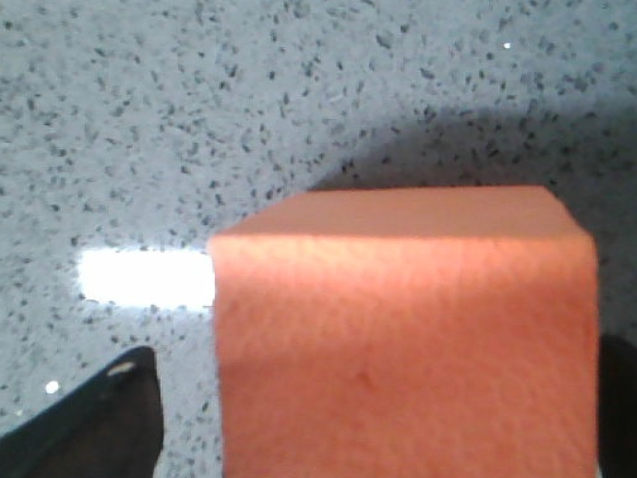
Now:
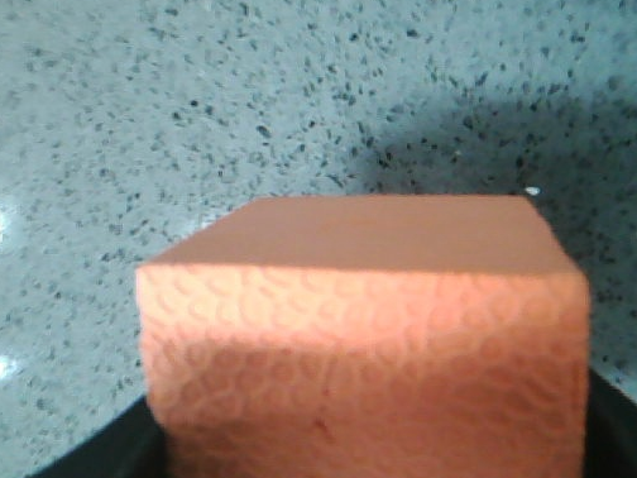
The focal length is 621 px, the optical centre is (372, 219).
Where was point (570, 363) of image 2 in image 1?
moved
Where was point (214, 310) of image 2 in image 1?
moved
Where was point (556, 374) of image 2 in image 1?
moved
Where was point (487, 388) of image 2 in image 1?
moved
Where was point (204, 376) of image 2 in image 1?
moved
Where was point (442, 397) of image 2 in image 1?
moved
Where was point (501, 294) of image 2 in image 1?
moved
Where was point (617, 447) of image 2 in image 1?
on the gripper
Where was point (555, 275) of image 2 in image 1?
moved
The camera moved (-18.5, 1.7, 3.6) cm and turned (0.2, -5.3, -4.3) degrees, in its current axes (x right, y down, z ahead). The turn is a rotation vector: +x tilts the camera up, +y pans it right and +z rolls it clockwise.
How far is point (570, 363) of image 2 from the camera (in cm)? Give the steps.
In image 1: it moved, so can't triangulate
Depth ≈ 7.8 cm
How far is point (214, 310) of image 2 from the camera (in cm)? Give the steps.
In image 1: it moved, so can't triangulate
Depth ≈ 8.3 cm
